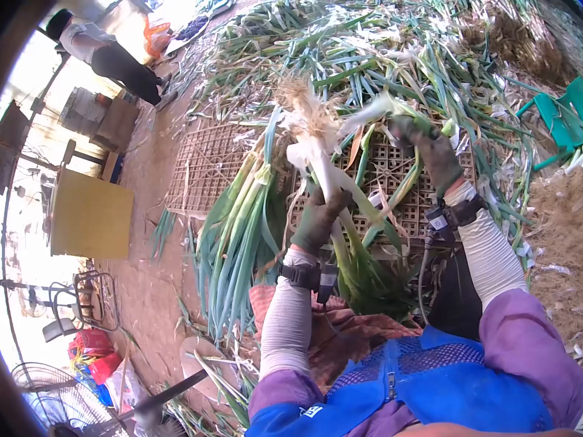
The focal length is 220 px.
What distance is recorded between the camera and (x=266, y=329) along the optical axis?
0.352m

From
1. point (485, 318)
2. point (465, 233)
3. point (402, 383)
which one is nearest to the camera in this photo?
point (402, 383)

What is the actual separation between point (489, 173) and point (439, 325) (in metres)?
0.681

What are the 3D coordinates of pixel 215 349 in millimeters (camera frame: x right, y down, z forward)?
(-407, 659, 955)

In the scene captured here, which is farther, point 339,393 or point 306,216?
point 306,216

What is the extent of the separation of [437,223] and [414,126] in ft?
0.544

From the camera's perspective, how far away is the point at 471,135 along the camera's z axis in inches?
25.41

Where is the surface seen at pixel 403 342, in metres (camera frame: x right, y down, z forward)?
(0.208, 0.238, 0.341)

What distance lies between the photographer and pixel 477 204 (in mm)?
254

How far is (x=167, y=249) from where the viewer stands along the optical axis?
121.9 centimetres

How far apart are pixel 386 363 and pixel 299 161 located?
1.139 feet

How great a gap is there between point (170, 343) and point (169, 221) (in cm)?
78.3

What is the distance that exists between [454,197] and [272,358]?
15.25 inches

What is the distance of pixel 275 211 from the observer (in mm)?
759

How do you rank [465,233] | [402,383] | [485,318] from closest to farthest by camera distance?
[402,383] → [485,318] → [465,233]

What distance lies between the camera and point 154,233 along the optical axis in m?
1.264

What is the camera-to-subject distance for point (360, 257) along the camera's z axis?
505 millimetres

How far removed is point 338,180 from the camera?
397 millimetres

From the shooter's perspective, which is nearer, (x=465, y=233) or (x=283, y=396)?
(x=283, y=396)

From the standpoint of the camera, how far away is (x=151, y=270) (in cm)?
124.7

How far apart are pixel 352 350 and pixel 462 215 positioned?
0.355 meters

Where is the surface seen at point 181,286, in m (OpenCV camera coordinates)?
(-0.647, 0.382, 1.146)
